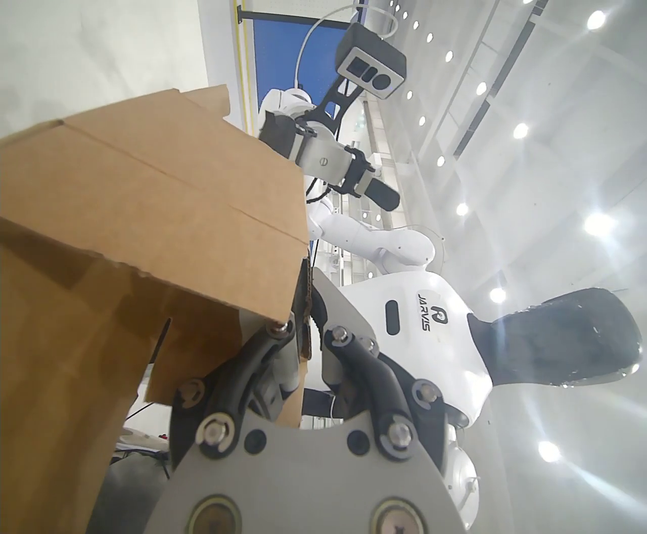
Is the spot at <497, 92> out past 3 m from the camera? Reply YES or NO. YES
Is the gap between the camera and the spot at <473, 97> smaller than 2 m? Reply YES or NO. NO
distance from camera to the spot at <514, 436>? 3.44 m.
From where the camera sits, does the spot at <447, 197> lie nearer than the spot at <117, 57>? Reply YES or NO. NO
